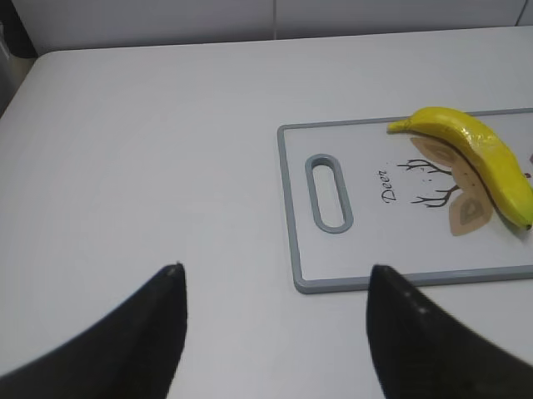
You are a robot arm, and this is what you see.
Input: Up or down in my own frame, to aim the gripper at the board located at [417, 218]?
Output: Down.
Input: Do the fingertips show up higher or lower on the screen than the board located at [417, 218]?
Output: Lower.
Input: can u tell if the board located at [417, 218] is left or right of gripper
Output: Right.
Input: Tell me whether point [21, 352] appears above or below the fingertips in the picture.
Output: Below.
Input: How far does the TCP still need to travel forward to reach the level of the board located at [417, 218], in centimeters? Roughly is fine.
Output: 28 cm.
